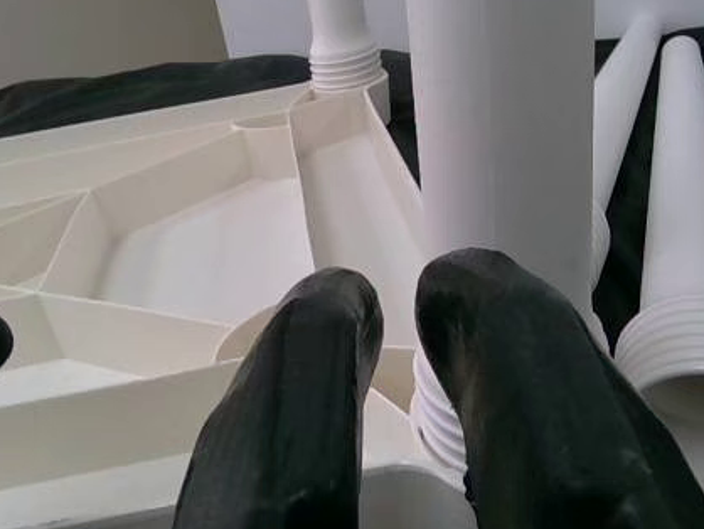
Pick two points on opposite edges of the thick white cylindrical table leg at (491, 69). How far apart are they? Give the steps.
Real span ≈ 3.4 cm
Edges: (413, 69), (592, 69)
Apparent span = 592 - 413 = 179 px
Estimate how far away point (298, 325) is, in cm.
7.5
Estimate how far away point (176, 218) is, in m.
0.358
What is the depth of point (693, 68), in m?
0.425
